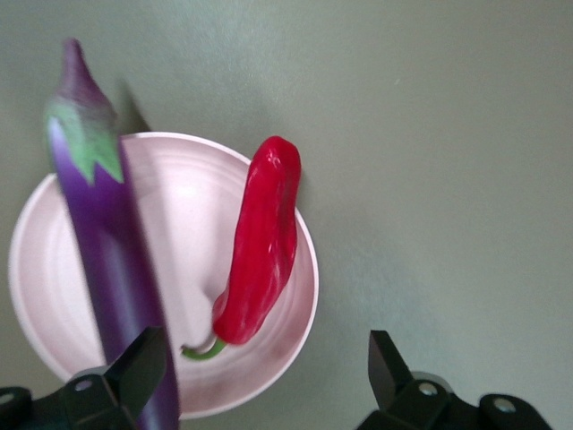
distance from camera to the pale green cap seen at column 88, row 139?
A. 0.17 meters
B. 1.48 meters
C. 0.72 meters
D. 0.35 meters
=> A
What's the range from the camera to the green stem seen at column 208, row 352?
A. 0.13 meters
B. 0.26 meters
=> B
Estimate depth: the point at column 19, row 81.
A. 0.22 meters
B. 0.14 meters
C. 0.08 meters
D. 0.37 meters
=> A
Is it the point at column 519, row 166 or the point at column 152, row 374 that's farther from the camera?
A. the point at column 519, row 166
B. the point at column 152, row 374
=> A
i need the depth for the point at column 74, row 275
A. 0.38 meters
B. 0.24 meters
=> B
